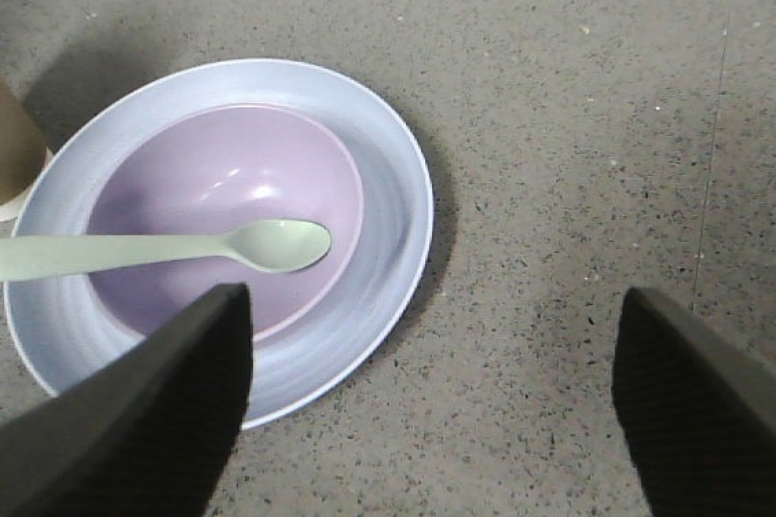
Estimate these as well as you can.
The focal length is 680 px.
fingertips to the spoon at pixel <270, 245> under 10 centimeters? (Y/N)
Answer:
N
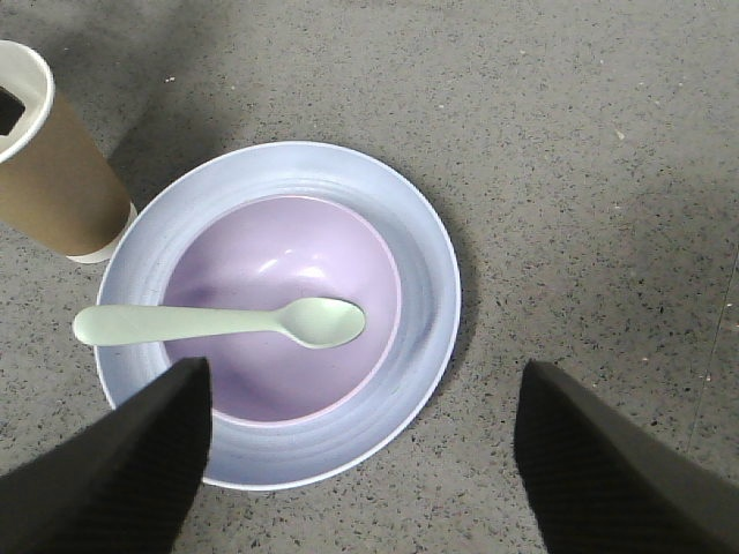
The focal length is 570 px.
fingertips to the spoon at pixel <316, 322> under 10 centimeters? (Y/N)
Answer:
N
